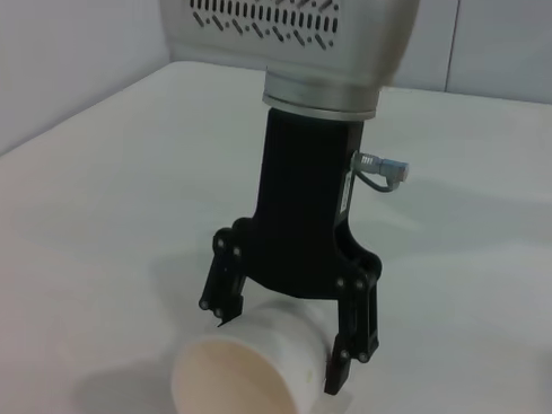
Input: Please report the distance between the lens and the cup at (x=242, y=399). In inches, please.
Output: 12.4in
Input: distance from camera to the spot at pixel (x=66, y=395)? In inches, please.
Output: 15.2in
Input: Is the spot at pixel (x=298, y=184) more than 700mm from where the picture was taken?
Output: no
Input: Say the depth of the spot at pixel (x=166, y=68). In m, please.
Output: 0.941m
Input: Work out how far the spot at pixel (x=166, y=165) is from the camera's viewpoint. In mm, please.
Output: 661mm
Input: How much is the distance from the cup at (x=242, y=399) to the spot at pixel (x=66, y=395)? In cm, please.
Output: 12.4cm
